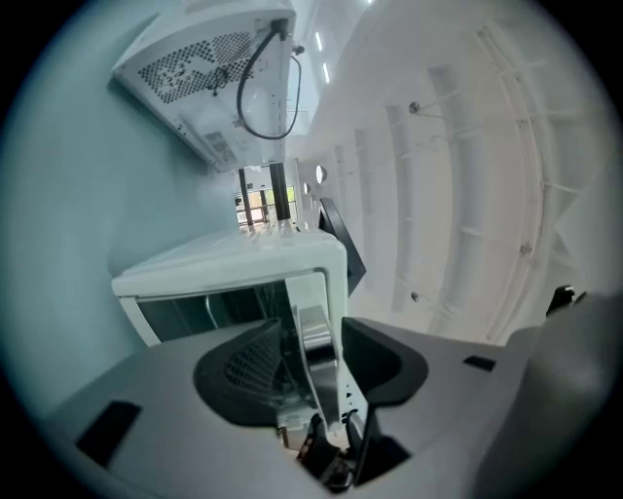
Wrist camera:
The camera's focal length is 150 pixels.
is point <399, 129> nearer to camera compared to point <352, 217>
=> yes
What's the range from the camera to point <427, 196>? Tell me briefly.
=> Depth: 2.36 meters.
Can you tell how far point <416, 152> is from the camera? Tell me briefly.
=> About 2.30 meters.
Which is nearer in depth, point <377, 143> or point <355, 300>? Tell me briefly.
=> That's point <377, 143>.
